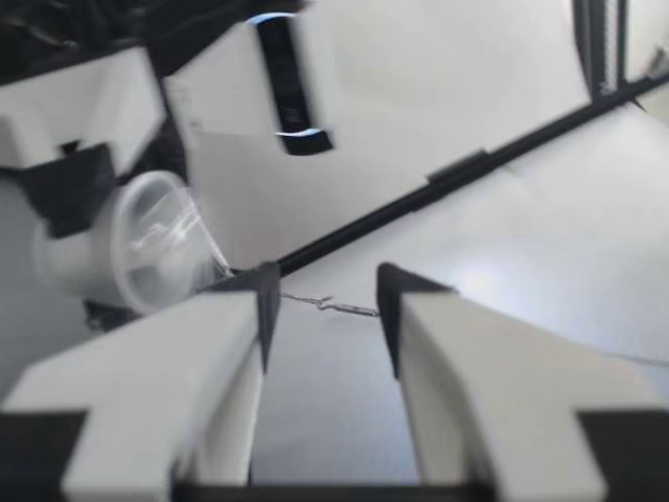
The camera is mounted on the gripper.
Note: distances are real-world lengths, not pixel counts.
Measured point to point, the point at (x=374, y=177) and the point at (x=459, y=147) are 10.0 centimeters apart.
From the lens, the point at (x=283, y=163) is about 75.1 centimeters away.
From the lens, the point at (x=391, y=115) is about 73.9 centimeters away.
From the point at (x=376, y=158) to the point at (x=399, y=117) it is 5.1 centimeters.
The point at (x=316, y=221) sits 75.8 centimeters from the camera.
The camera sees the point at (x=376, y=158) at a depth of 74.8 centimeters.
